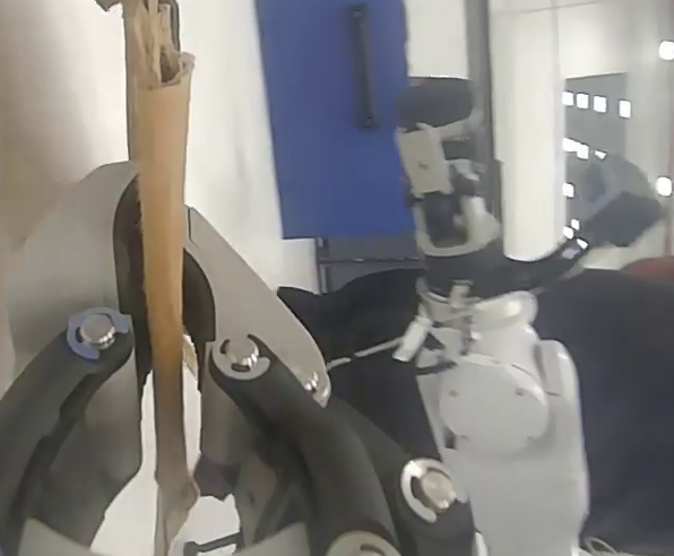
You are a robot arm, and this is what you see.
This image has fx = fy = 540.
Question: Can you tell me whether the point at (316,87) or the point at (1,139) is closer to the camera?
Answer: The point at (1,139).

Question: Out of the point at (642,33) and the point at (26,217), which one is the farther away?
Answer: The point at (642,33).

Question: Estimate the camera's range to the point at (107,148).
Answer: 233 mm.

Question: Could you estimate how far the point at (292,38) is from the camera?
Answer: 591 mm.

Question: What depth does the camera see the point at (345,147) at?
Answer: 636 mm.

Question: What's the length of the vector from the point at (292,38) to the point at (345,147)?
Answer: 136 mm.

Question: Calculate the distance from the point at (107,148) to the point at (316,87).
Answer: 415 mm.

Question: Distance, the point at (26,217) to the point at (1,139)?
Answer: 29 mm.

